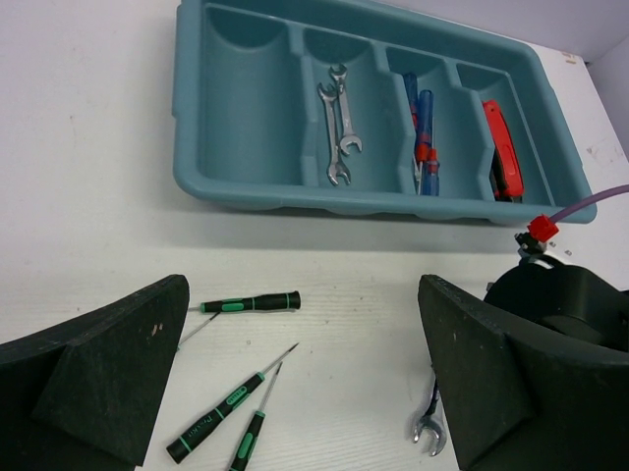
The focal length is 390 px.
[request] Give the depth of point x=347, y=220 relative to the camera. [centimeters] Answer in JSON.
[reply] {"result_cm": 46.4}
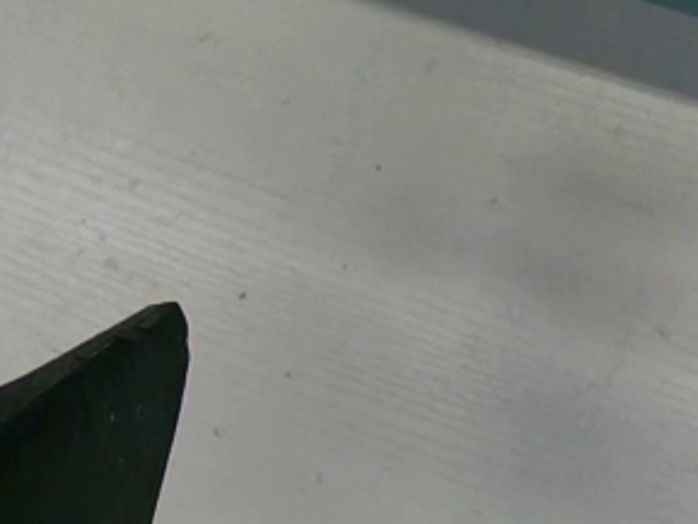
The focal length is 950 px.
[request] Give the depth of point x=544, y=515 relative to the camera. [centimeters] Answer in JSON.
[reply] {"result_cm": 27.5}
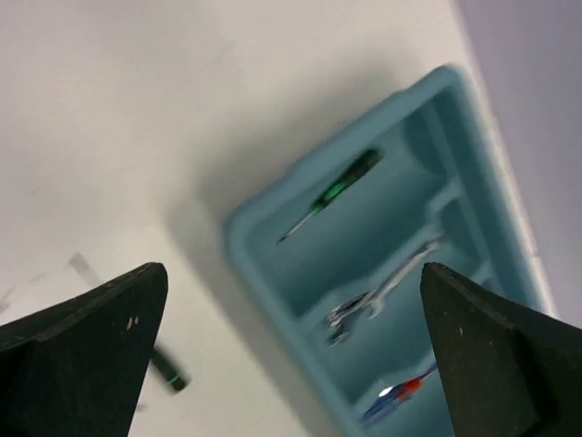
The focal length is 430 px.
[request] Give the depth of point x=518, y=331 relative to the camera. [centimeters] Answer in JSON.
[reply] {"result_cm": 8.1}
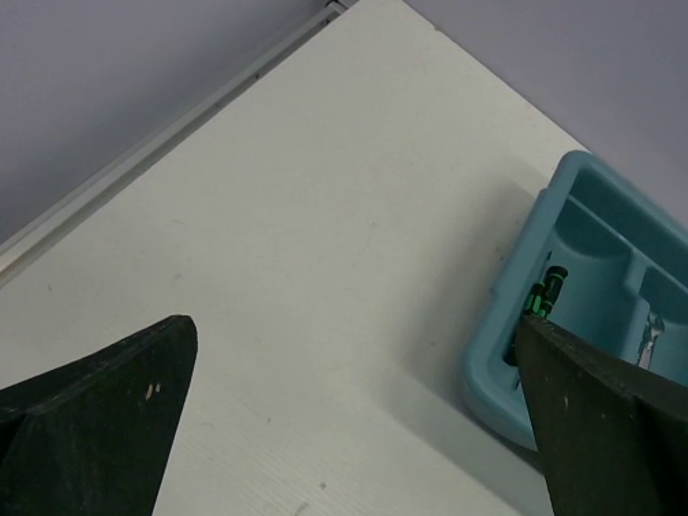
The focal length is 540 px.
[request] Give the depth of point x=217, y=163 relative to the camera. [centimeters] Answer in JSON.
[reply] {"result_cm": 48.3}
